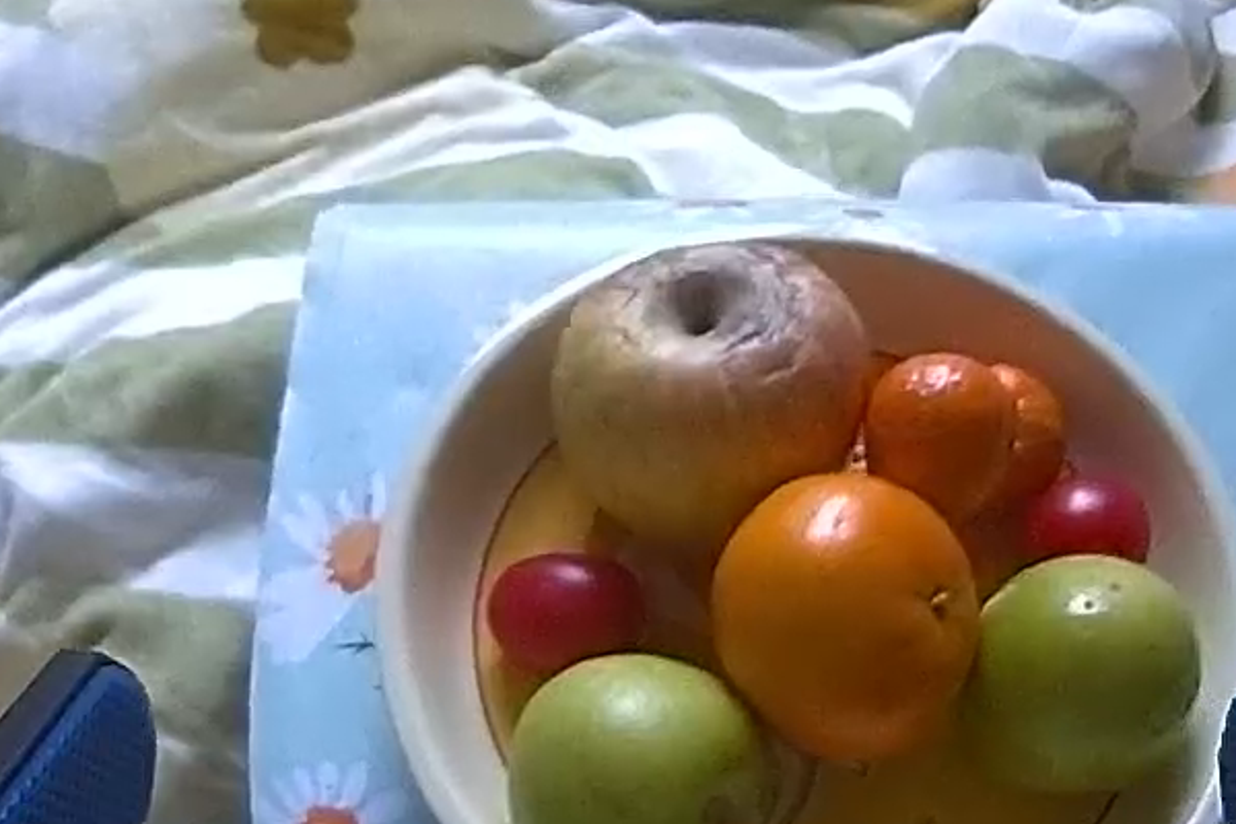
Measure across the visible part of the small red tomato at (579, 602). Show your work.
Actual size ≈ 3.4 cm
Edges: (491, 630), (637, 585)
Size in the image = sqrt((637 - 491)^2 + (630 - 585)^2) = 153 px
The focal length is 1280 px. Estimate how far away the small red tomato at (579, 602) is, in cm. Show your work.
Distance = focal length * actual size / size in the image = 1280 * 3.4 / 153 = 28.4 cm
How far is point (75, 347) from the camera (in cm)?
55.0
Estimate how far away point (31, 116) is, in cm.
59.8
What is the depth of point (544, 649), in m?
0.269
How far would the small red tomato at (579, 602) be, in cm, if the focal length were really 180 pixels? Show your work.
Distance = focal length * actual size / size in the image = 180 * 3.4 / 153 = 4.0 cm
